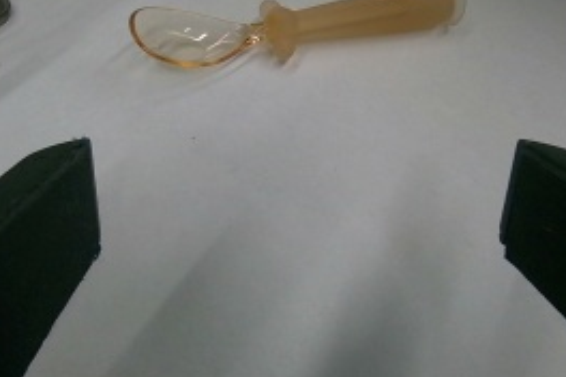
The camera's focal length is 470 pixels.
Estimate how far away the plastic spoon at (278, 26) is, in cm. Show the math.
Actual size ≈ 13.0 cm
Opposite edges: (138, 42), (464, 7)
Size in the image = √((464 − 138)² + (42 − 7)²) = 328 px
Distance = focal length × actual size / size in the image = 470 × 13.0 / 328 = 18.6 cm
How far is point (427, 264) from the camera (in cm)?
13.1
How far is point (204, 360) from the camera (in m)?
0.113
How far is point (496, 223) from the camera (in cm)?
13.9
